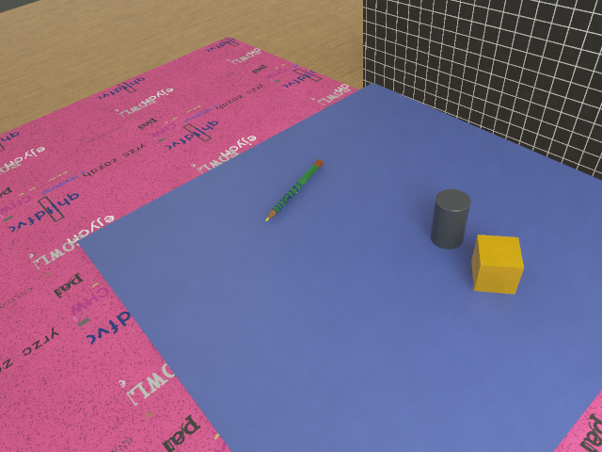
Operator: Which is further off, the block near [497, 264] or the pencil near [294, 189]?
a. the pencil
b. the block
Robot: a. the pencil
Operator: Give the depth of the cylinder near [450, 218] relative to the camera.
a. 40 cm
b. 24 cm
Robot: a. 40 cm
Operator: Assess if point [441, 163] is at a larger distance from the camera than point [415, 442].
a. No
b. Yes
Robot: b. Yes
Operator: In this picture, how far from the camera is point [381, 230]?
a. 45 cm
b. 153 cm
c. 284 cm
d. 83 cm
Robot: a. 45 cm
